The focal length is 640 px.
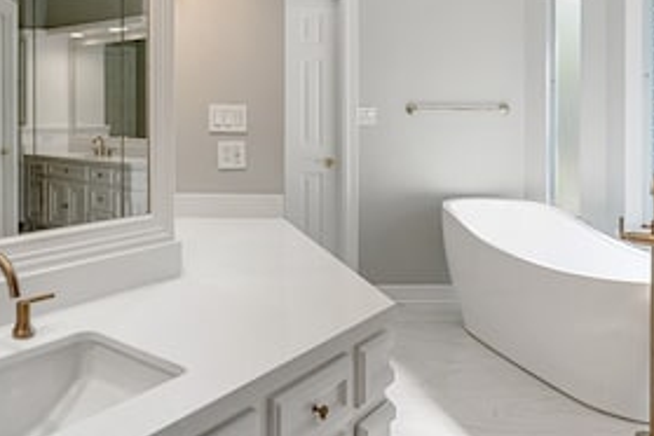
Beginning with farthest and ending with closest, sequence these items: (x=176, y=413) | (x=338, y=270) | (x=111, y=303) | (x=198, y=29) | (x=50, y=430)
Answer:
(x=198, y=29), (x=338, y=270), (x=111, y=303), (x=50, y=430), (x=176, y=413)

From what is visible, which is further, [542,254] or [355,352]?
[542,254]

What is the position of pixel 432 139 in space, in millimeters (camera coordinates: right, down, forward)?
(612, -520, 4290)

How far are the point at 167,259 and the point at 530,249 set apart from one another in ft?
9.44

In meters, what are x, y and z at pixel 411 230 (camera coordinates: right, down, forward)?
(0.47, 0.05, 4.35)

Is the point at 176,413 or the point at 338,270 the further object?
the point at 338,270

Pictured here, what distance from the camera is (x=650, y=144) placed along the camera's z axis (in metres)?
4.08

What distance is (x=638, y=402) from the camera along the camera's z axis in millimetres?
3069

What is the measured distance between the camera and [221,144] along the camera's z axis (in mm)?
2536

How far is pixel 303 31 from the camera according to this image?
4.15 meters

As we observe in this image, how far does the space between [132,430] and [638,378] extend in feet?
8.54

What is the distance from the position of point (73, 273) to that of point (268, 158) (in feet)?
4.30

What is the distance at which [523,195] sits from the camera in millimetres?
4453

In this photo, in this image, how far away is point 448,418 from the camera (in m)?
2.98

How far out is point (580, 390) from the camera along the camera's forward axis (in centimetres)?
321

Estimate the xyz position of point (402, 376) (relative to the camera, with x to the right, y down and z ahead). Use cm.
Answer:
(30, 71, 337)

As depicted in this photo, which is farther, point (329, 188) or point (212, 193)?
point (329, 188)

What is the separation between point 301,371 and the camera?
47.6 inches

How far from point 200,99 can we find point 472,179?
7.66 feet

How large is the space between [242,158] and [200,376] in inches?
62.8

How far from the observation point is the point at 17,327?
3.77ft

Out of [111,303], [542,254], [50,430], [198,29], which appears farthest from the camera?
[542,254]

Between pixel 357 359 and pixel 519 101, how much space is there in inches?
130
